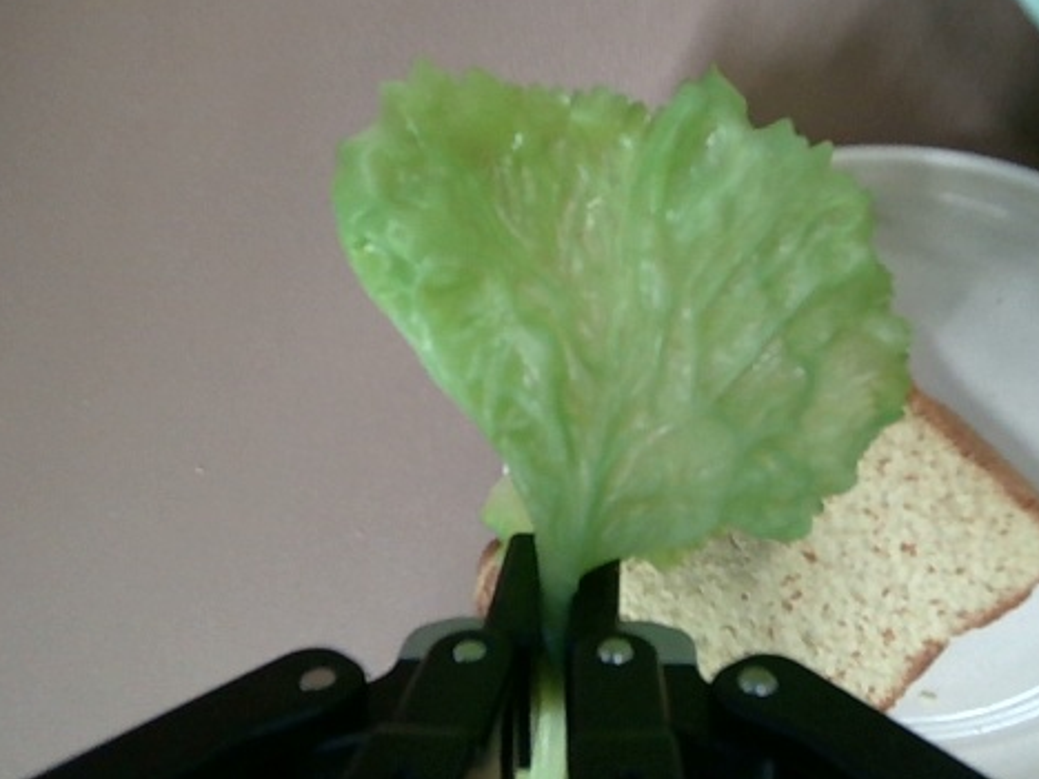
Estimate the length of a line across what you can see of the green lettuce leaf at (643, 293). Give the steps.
Actual size ≈ 8.8 cm
Opposite edges: (531, 88), (777, 537)
Size in the image = √((777 − 531)² + (537 − 88)²) = 512 px
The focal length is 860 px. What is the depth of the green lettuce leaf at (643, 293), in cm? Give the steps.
Depth = focal length × actual size / size in the image = 860 × 8.8 / 512 = 14.8 cm
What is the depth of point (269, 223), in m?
0.277
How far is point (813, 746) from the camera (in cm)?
9.7
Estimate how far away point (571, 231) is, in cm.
14.3
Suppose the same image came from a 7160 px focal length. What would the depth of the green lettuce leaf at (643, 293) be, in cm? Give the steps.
Depth = focal length × actual size / size in the image = 7160 × 8.8 / 512 = 123.1 cm
